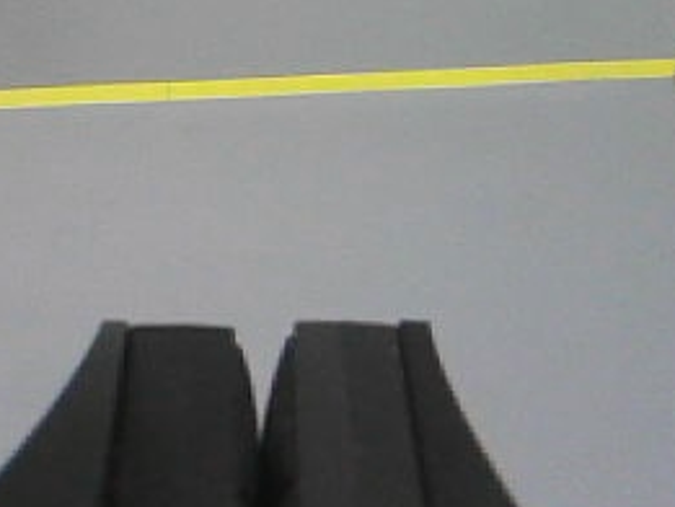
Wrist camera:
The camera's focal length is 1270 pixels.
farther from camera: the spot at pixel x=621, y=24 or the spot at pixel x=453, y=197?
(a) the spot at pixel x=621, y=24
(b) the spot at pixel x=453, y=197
(a)
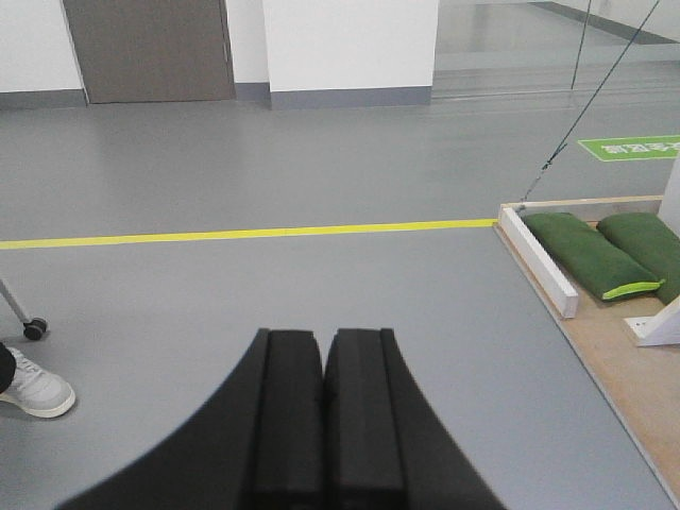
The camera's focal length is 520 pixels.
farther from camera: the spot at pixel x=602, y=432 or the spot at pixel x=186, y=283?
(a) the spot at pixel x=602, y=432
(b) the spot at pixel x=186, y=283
(b)
